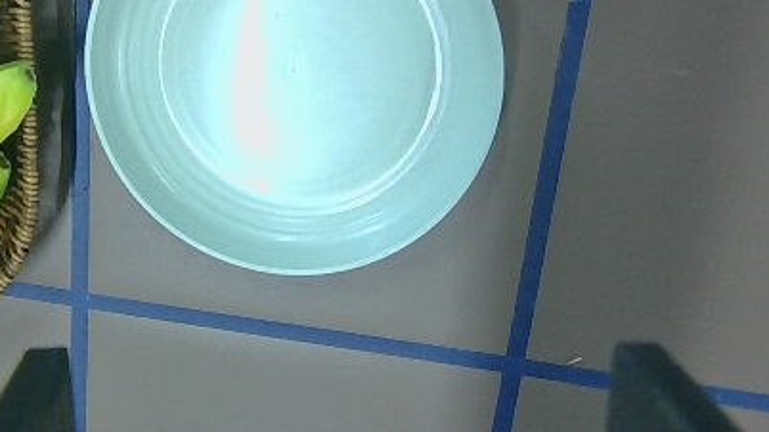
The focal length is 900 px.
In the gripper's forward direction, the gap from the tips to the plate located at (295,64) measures 28 centimeters.
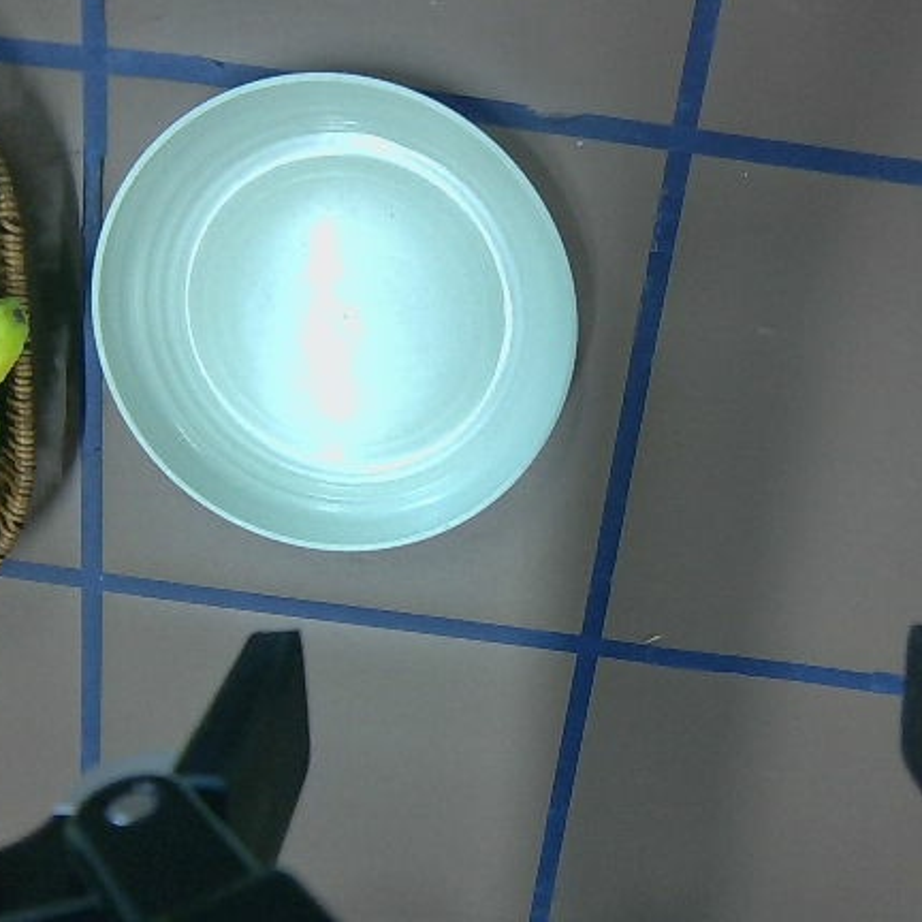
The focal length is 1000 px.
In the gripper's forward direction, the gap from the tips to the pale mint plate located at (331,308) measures 27 centimeters.
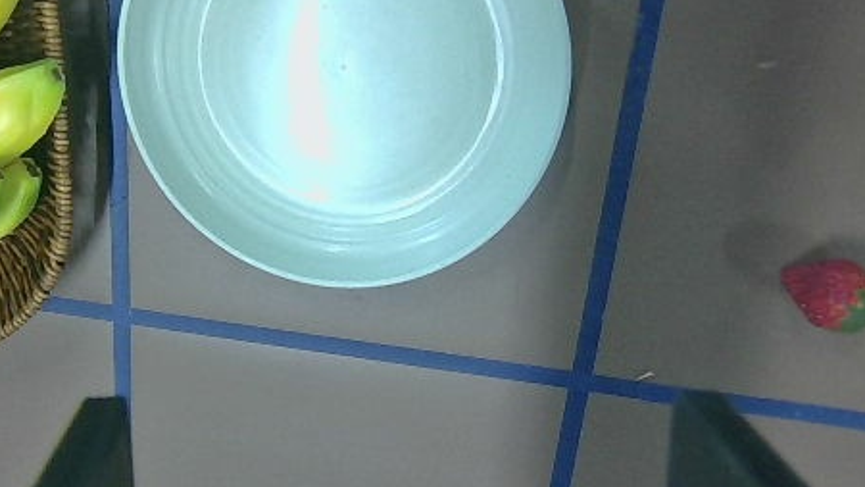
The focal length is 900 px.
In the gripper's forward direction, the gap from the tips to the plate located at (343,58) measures 26 centimeters.
